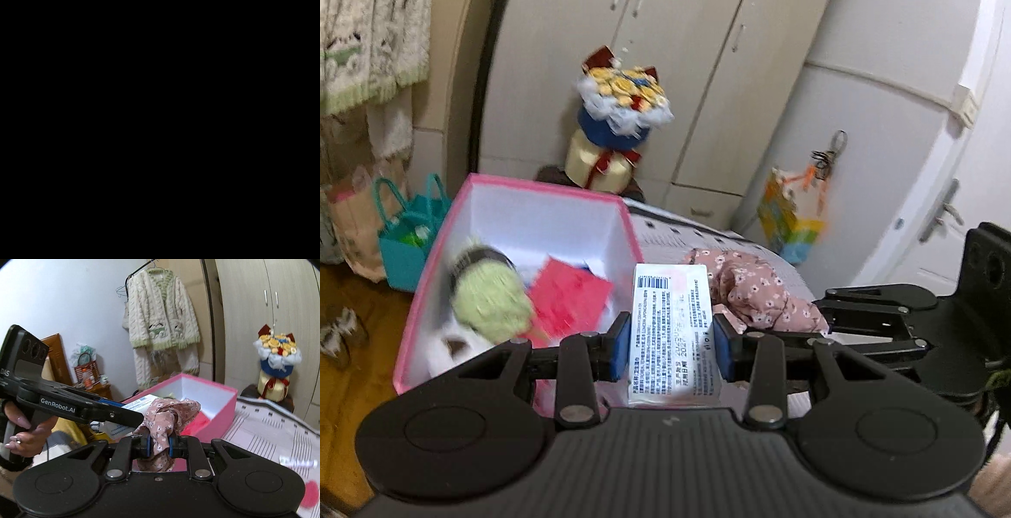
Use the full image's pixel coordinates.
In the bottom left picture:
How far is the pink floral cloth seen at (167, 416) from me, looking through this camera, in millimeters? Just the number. 121
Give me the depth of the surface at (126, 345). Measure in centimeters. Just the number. 149.9
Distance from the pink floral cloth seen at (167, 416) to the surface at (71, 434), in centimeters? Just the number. 101.8
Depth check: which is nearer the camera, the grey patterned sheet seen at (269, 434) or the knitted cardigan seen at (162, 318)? grey patterned sheet
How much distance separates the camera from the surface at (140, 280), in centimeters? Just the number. 78.0
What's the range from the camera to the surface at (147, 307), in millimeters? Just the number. 872
